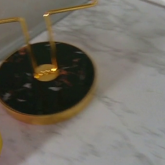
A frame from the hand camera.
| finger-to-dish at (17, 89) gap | 20.2 cm |
